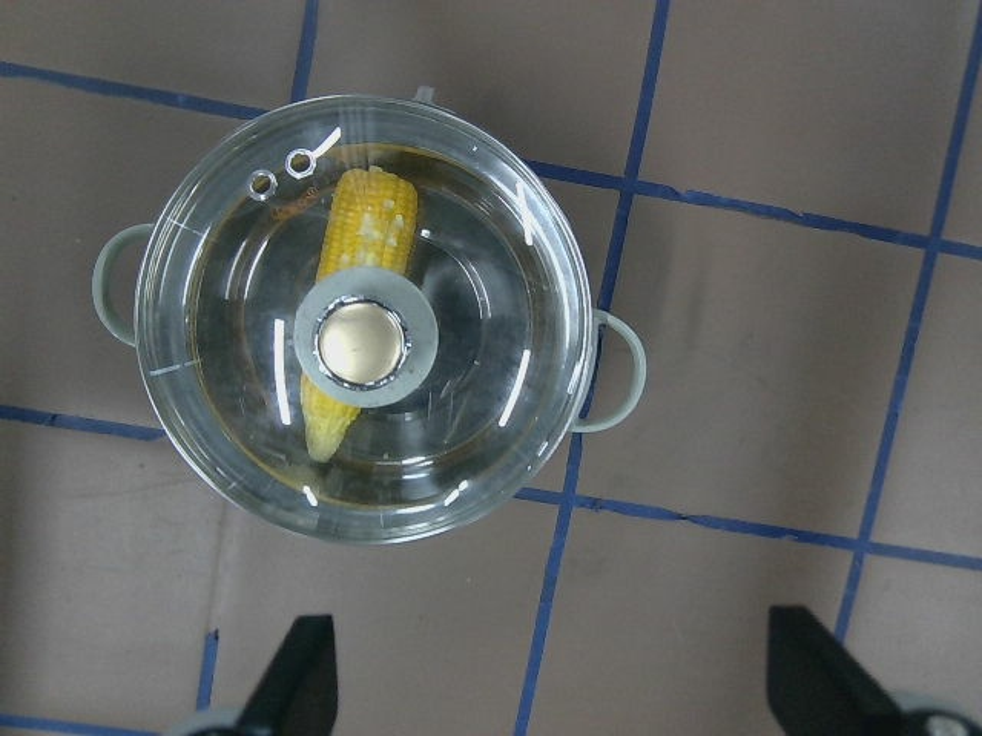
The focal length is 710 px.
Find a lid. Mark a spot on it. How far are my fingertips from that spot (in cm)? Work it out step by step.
Where the fingertips would meet: at (546, 624), depth ≈ 16.0 cm
Lid: at (365, 348), depth ≈ 32.6 cm
Forward = object depth - fingertip depth = 32.6 - 16.0 = 16.6 cm
Right of the fingertips ≈ -7.0 cm
Down from the fingertips ≈ -6.6 cm
Total distance = √(forward² + right² + down²) = √(16.6² + (-7.0)² + (-6.6)²) = 19.2 cm
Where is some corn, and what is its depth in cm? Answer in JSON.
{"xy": [370, 230], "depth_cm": 42.1}
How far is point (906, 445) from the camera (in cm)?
54.9
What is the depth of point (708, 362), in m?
0.533
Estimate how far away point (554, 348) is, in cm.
40.5
